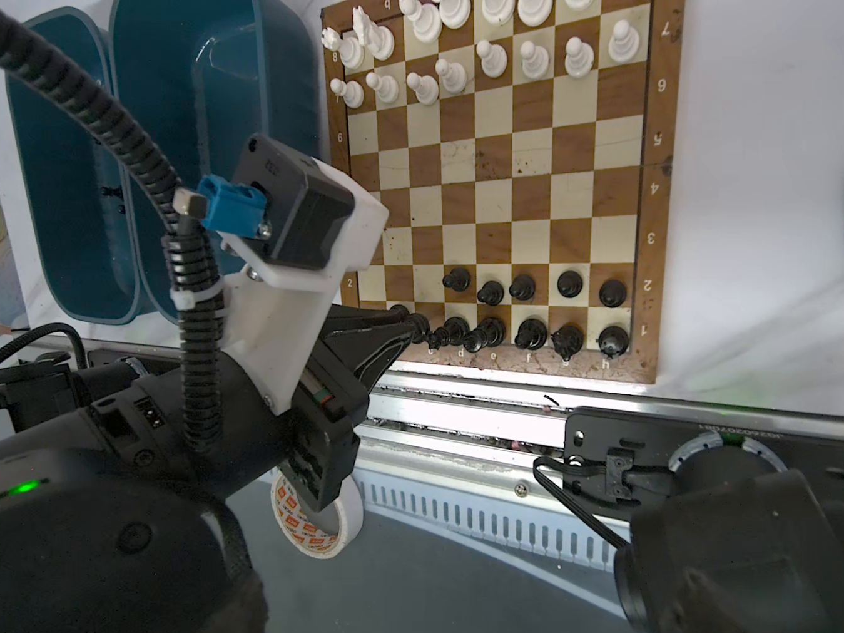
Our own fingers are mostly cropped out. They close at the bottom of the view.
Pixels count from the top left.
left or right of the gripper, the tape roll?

From what I can see, left.

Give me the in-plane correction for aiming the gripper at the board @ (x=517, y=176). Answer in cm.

3.5 cm to the right and 6.3 cm up, roughly.

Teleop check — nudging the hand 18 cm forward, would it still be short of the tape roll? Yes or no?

yes

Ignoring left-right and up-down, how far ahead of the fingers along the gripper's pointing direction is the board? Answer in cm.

22.5 cm from the fingertips.

